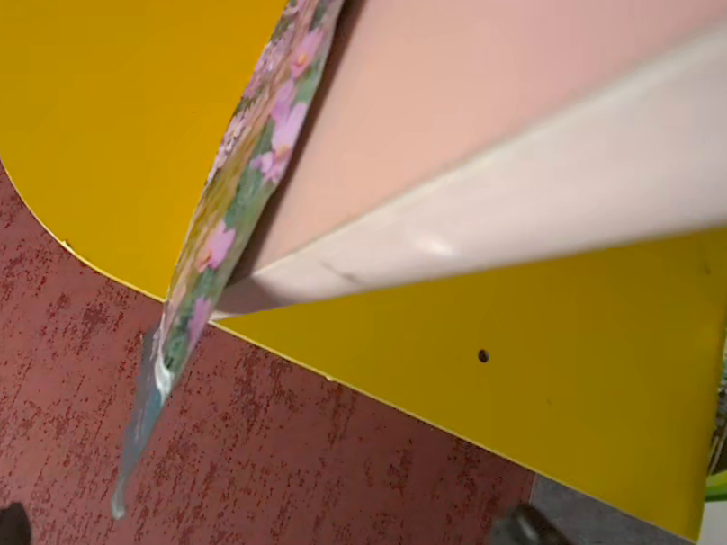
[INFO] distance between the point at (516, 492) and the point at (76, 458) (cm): 48
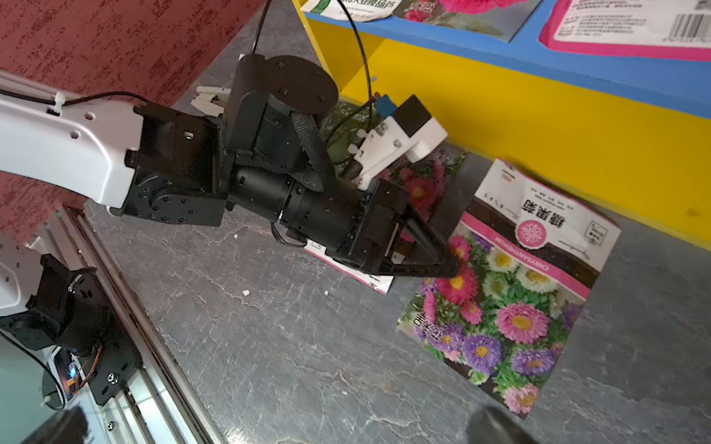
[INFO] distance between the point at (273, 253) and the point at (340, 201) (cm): 19
